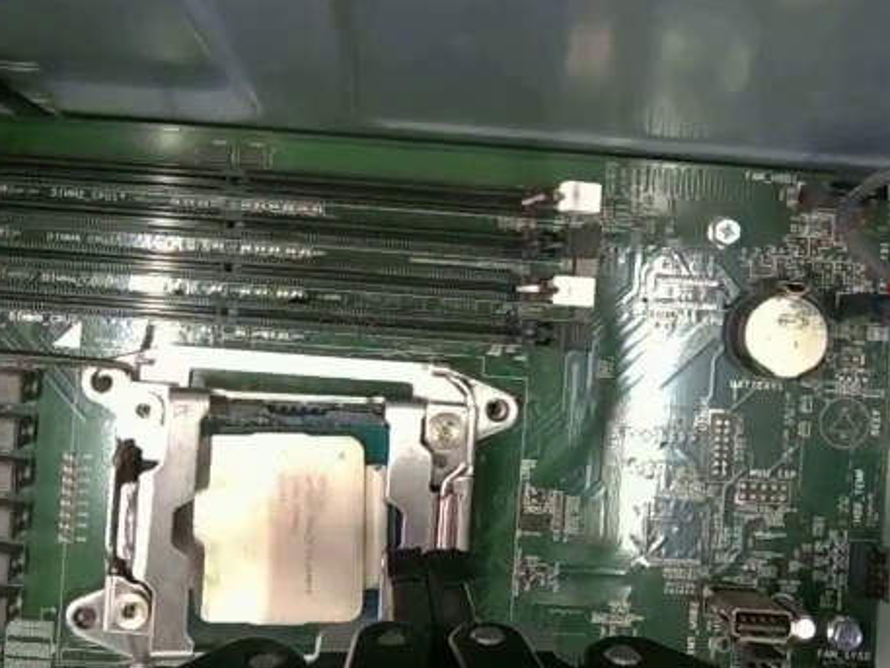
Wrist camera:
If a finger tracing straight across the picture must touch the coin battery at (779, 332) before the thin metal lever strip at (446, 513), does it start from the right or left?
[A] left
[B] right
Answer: B
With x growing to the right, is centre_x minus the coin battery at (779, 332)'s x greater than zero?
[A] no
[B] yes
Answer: A
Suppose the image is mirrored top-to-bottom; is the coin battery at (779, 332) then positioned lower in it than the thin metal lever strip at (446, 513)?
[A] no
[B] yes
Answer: B
